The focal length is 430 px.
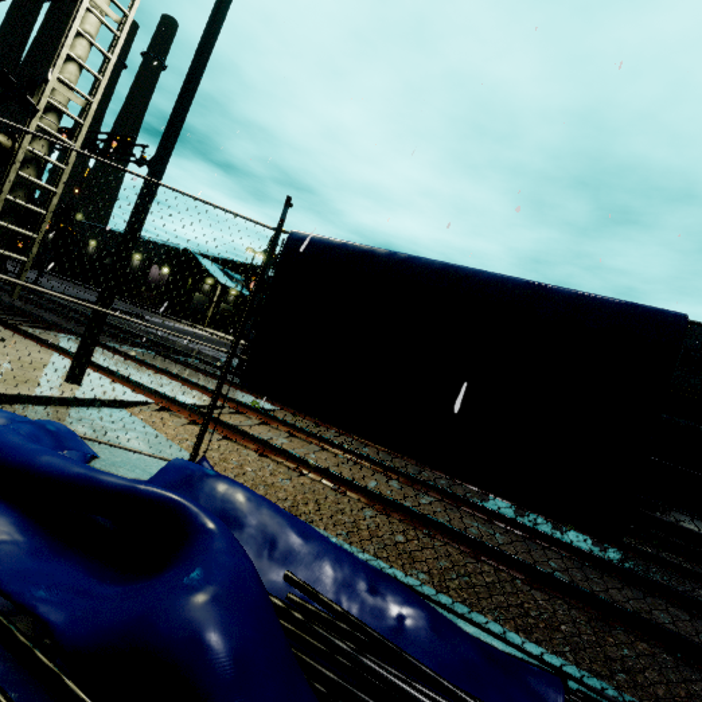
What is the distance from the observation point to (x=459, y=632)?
11.3 ft

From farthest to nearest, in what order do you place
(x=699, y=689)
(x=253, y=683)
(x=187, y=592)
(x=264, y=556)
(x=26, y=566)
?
(x=699, y=689) > (x=264, y=556) > (x=26, y=566) > (x=187, y=592) > (x=253, y=683)

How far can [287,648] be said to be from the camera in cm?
238

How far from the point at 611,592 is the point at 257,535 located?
5.10 metres

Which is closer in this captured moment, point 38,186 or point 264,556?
point 264,556

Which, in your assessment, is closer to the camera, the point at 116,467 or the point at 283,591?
the point at 283,591

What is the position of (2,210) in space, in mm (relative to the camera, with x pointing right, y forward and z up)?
(-6359, 7734, 2579)

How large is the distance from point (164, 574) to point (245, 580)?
0.59 metres

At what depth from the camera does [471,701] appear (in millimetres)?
2618

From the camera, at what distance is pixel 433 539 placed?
544 cm

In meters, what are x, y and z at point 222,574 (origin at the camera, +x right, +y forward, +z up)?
(-0.71, 2.44, -1.22)

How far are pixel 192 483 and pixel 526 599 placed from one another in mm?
3701

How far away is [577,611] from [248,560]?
4.05m

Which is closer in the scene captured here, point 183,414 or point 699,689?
point 699,689

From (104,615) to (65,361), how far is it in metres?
7.60

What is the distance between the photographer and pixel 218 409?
9276 millimetres

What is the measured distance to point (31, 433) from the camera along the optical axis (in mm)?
4224

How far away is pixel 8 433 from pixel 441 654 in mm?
3703

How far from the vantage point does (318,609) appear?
3.28m

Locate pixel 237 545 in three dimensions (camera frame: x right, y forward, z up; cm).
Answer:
(-73, 284, -123)

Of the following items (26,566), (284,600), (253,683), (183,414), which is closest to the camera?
(253,683)

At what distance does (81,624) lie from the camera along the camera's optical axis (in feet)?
7.16

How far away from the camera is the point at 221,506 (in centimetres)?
391
